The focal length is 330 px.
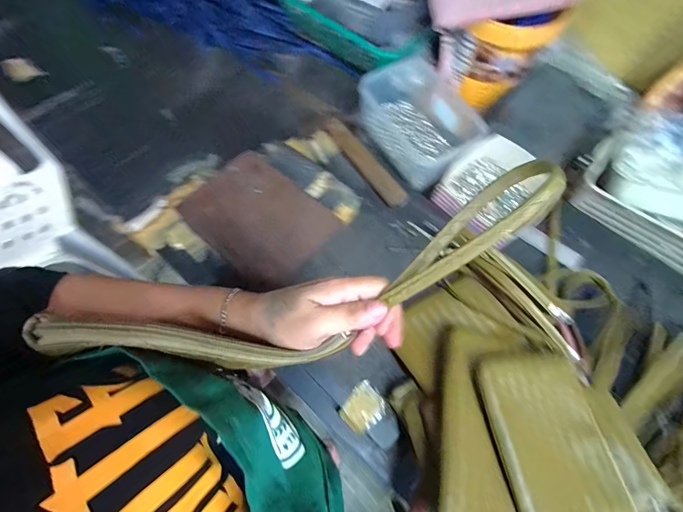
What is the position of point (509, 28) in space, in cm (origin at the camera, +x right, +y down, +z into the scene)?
(26.0, -35.2, 50.3)

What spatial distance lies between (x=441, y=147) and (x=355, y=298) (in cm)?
43.5

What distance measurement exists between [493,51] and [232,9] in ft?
1.670

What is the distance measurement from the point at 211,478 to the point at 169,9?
811mm

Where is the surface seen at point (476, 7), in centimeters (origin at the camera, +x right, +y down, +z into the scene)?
(20.4, -37.7, 49.3)

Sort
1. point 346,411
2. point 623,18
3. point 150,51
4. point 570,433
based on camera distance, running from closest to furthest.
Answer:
point 570,433 → point 346,411 → point 623,18 → point 150,51

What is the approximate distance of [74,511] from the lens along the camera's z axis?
143 millimetres

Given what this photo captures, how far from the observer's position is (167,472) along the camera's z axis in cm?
17.7

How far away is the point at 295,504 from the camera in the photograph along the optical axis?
22.4 cm

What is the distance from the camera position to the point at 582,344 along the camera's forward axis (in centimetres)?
39.0

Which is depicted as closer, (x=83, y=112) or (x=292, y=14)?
(x=83, y=112)

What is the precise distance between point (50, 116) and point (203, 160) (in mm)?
307

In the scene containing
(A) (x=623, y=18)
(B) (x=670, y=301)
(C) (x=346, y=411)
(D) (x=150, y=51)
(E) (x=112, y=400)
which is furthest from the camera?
(D) (x=150, y=51)

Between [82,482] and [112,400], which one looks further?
[112,400]

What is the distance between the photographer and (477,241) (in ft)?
0.634

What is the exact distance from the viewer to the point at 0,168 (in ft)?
3.370

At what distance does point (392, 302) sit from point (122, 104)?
640 millimetres

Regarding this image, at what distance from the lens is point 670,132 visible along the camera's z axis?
18.16 inches

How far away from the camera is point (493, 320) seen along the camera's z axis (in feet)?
1.303

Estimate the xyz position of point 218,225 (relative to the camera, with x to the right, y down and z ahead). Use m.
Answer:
(-0.159, -0.040, 0.423)

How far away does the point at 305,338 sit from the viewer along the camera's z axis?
0.719 feet

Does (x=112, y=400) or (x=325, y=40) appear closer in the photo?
(x=112, y=400)

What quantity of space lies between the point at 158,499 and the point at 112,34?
0.864 m
